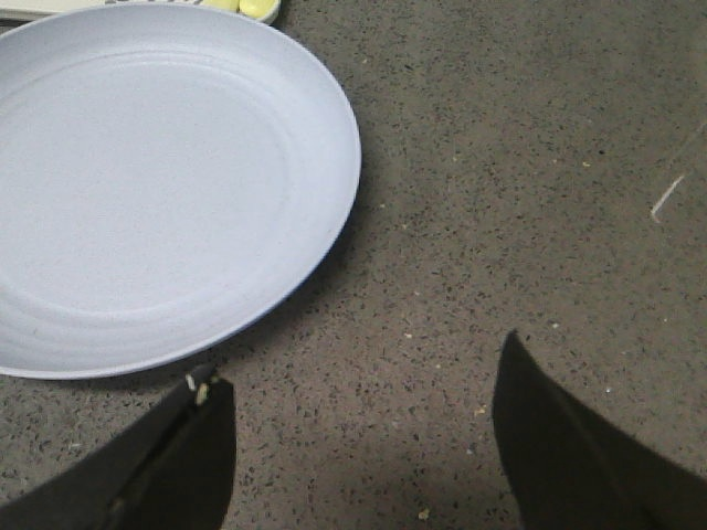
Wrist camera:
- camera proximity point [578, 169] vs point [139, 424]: point [139, 424]
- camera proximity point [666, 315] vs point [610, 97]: point [666, 315]
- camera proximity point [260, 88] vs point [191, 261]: point [191, 261]
